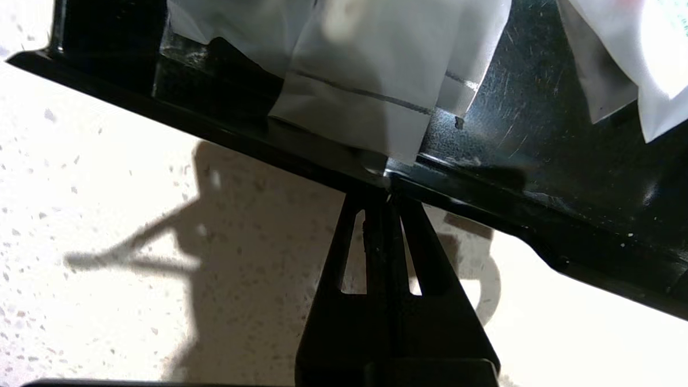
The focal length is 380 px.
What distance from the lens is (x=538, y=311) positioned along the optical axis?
0.531ft

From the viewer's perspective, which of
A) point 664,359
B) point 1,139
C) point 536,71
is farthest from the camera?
point 664,359

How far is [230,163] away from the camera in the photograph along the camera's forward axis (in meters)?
0.143

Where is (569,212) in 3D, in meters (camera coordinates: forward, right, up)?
(0.138, 0.084, -0.007)

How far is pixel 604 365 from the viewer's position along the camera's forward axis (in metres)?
0.171

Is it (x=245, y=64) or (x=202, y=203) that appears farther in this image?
(x=202, y=203)

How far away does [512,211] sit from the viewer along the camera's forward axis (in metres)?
0.123

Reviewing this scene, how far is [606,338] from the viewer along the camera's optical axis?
6.52 inches

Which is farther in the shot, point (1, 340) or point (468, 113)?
point (1, 340)

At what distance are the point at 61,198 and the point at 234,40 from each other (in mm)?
100

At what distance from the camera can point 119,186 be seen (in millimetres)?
149

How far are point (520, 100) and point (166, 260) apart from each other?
0.497ft

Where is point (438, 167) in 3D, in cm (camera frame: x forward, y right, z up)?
(13.2, 3.3, 0.9)

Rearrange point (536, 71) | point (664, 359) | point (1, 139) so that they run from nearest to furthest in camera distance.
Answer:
point (536, 71) < point (1, 139) < point (664, 359)

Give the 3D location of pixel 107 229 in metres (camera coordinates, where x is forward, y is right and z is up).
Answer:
(0.156, -0.098, -0.015)

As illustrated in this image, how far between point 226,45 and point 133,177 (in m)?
0.066

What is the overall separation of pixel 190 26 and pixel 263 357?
0.465ft

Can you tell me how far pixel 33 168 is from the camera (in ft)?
0.486

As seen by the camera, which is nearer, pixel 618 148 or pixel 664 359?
pixel 618 148

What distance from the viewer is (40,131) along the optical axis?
0.143m

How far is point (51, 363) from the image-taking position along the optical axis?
0.601 feet

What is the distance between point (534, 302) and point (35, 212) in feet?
0.701
